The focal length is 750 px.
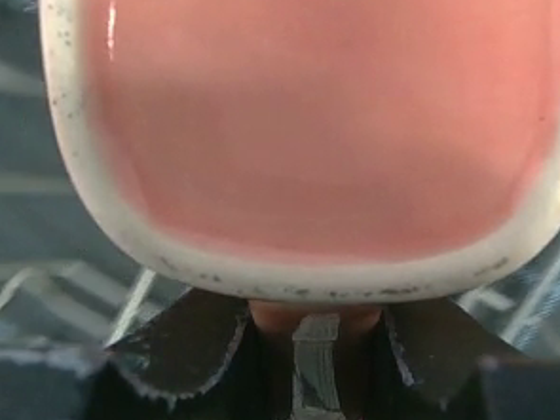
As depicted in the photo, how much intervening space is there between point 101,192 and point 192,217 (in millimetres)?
10

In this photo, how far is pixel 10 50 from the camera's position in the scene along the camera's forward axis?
213 millimetres

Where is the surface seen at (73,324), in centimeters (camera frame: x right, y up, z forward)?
(-6.2, -3.4, 23.4)

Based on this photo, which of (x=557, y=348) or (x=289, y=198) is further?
(x=557, y=348)

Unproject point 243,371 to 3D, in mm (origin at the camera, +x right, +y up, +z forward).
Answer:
(-3, -16, 76)

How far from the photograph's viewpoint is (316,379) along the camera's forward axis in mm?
102

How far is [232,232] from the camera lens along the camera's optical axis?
87 millimetres

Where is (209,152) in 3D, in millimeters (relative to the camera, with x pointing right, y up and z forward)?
(-8, 7, 85)

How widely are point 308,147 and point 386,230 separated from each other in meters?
0.013

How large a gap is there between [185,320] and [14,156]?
147mm

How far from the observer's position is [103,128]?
0.278 ft

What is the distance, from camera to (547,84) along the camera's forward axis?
7.9 cm

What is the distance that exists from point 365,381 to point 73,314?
0.580 feet

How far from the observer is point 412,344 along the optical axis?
0.278 feet

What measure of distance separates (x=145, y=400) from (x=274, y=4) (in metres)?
0.049

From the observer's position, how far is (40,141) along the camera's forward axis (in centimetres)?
21.9

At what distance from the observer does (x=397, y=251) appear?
84 millimetres

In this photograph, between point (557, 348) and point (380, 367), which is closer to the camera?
point (380, 367)

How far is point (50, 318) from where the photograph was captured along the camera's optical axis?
9.28 inches

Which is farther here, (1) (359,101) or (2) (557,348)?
(2) (557,348)
